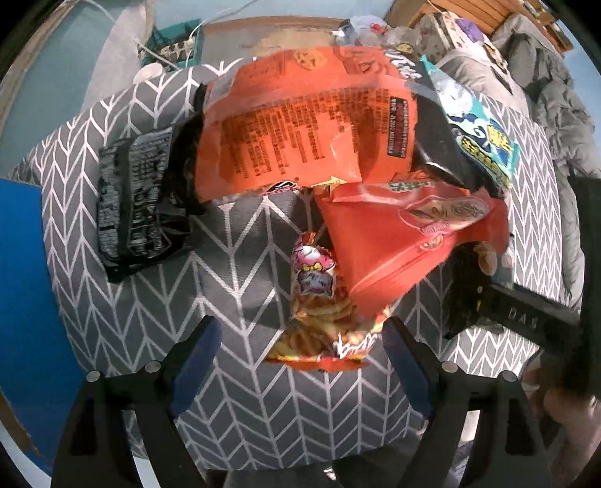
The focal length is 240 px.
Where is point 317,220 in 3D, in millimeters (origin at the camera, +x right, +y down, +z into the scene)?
(11, -16, 156)

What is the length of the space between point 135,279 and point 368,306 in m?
0.158

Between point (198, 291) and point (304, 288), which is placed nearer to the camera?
point (304, 288)

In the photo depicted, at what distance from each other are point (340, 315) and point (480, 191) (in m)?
0.109

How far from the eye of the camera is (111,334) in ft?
0.449

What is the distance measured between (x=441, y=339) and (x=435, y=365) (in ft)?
0.455

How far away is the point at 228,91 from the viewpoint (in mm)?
99

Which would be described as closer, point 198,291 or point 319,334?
point 319,334

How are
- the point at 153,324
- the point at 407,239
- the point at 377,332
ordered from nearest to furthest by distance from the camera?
the point at 407,239, the point at 377,332, the point at 153,324

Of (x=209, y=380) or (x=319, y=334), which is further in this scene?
(x=209, y=380)

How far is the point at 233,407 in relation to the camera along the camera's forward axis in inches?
5.95

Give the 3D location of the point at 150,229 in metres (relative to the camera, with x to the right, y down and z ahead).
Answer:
(-0.086, -0.009, 0.115)

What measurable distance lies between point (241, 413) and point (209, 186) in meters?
0.174

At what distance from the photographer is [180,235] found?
12.4cm

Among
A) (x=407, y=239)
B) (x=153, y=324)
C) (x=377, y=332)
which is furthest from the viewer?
(x=153, y=324)

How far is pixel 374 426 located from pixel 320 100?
10.22 inches

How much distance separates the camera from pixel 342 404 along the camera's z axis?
0.534 feet

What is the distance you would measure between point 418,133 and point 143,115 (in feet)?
0.633

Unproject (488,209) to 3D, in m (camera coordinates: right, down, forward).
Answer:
(0.113, -0.022, 0.106)

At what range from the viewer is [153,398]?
0.050 metres

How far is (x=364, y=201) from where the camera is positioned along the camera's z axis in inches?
4.60

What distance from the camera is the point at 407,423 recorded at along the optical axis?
17.2 centimetres

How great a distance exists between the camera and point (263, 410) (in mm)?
154
